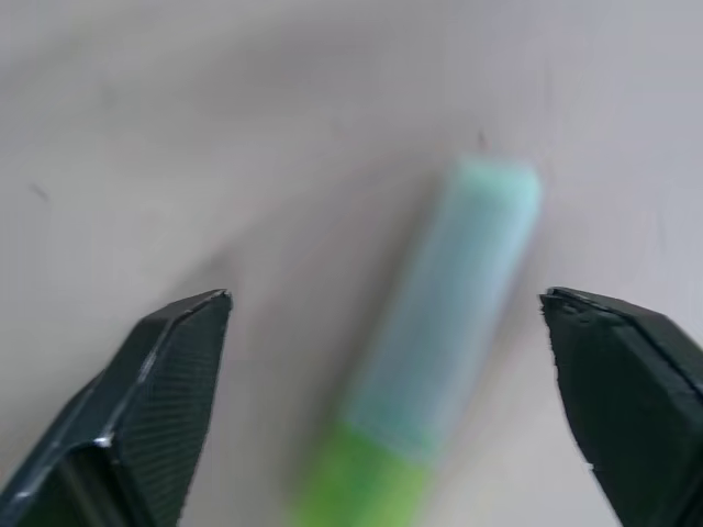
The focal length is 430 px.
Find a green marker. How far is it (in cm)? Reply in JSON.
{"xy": [489, 191], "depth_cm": 11.8}
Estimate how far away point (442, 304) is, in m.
0.110
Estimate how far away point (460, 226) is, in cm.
11.5
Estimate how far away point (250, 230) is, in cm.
10.8
